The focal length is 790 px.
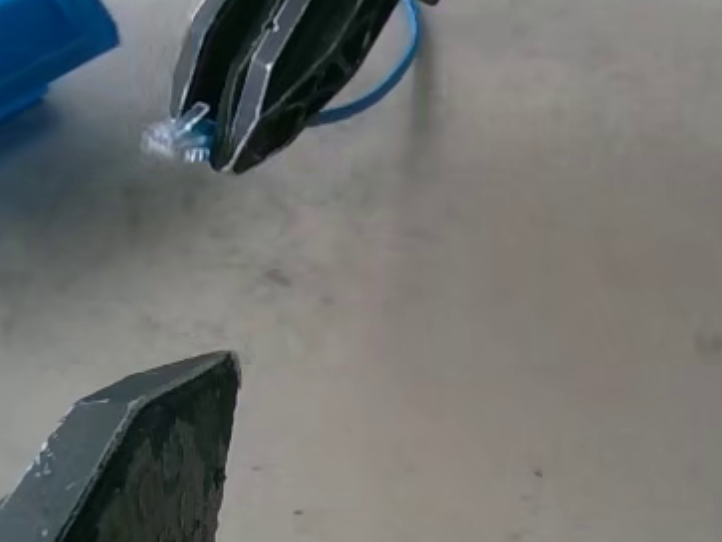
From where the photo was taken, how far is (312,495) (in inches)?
7.27

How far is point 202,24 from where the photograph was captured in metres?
0.199

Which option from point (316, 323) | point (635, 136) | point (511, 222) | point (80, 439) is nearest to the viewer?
point (80, 439)

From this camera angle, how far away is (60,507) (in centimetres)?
6.5

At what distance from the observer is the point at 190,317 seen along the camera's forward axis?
0.225 metres

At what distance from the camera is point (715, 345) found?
0.230 metres

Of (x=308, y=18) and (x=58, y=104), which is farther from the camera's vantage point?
(x=58, y=104)

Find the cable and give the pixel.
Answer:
(391,84)

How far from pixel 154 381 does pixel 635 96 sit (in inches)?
11.64

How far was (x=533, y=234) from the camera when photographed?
0.262m

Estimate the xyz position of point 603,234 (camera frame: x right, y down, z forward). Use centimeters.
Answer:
(8.3, -1.3, 26.5)

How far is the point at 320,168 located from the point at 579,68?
0.139 m

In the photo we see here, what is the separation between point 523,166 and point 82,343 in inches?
6.41

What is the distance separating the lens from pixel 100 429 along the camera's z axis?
0.074 meters

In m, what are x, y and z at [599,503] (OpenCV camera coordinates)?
(0.059, 0.057, 0.186)

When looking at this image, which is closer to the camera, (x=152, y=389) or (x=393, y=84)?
(x=152, y=389)

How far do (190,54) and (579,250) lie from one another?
0.135 m

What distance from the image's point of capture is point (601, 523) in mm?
182
